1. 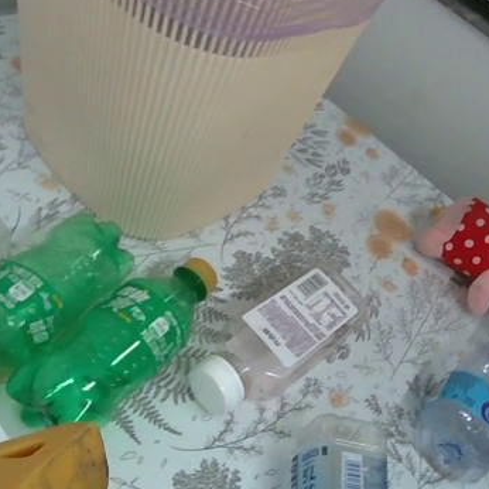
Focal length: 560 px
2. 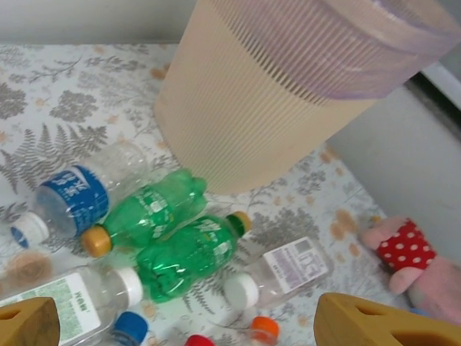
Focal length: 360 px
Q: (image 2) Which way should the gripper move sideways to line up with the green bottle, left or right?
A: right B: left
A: B: left
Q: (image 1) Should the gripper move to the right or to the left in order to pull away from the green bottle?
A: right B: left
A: A: right
